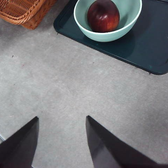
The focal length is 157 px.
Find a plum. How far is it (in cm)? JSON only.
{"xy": [103, 15], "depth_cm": 28.5}
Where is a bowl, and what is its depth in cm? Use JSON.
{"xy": [81, 19], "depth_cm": 32.0}
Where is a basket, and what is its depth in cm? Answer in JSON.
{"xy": [17, 10], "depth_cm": 43.2}
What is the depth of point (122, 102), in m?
0.28
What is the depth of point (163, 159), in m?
0.23
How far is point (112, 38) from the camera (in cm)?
27.7
